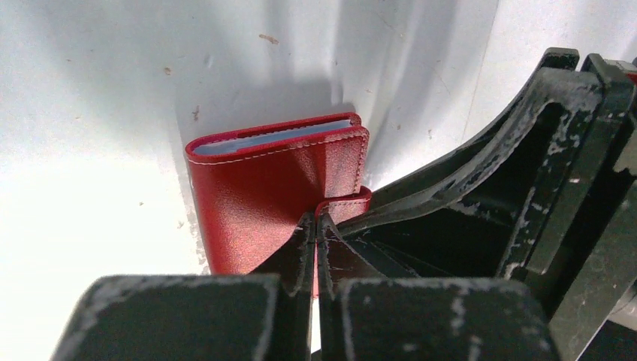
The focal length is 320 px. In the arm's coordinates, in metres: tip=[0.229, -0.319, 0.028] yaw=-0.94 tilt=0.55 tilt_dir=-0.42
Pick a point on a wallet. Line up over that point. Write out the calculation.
Wallet: pixel (275, 172)
Spot straight below the gripper: (298, 198)
Offset right in the image: about -0.017 m
Offset up in the image: about 0.030 m
Image right, in the arm's axes = (cos(yaw), sin(yaw)) = (cos(-0.94), sin(-0.94)) = (0.590, -0.808)
Image up, in the arm's axes = (-sin(yaw), cos(yaw)) = (0.808, 0.590)
Move = offset right * image right + offset up * image up = -0.017 * (0.590, -0.808) + 0.030 * (0.808, 0.590) = (0.014, 0.031) m
Goal = tip + move = (0.229, -0.319) + (0.014, 0.031) = (0.243, -0.288) m
Length of the move = sqrt(0.014^2 + 0.031^2) = 0.034 m
Lined up already (within 0.02 m)? 0.034 >= 0.02, so no
